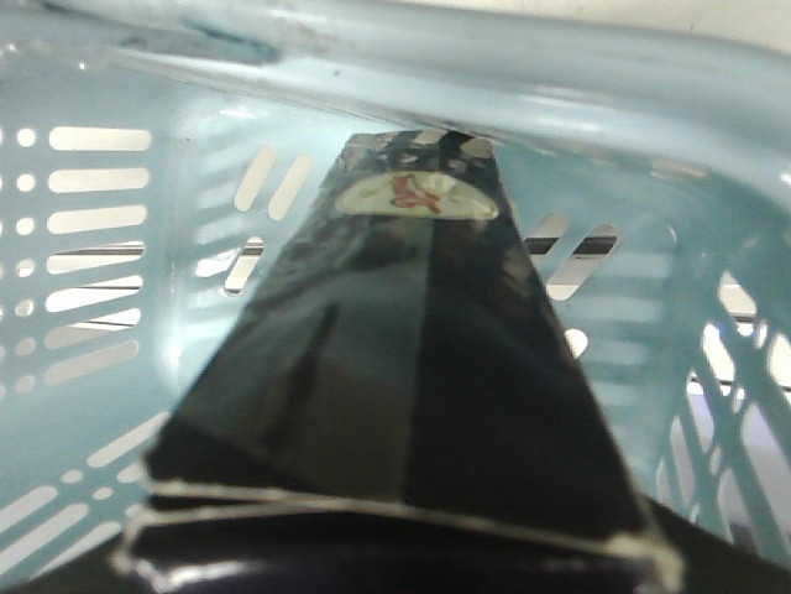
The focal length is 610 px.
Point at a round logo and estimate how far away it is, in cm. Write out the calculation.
Location: (413, 193)
Endpoints: (346, 190), (491, 198)
Size in pixels = √((491 - 346)² + (198 - 190)²) = 145 px
Actual size ≈ 2.9 cm
Distance = focal length × actual size / size in pixels = 610 × 2.9 / 145 = 12.2 cm
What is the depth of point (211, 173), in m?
0.268
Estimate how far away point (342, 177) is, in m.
0.140
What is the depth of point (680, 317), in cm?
20.8
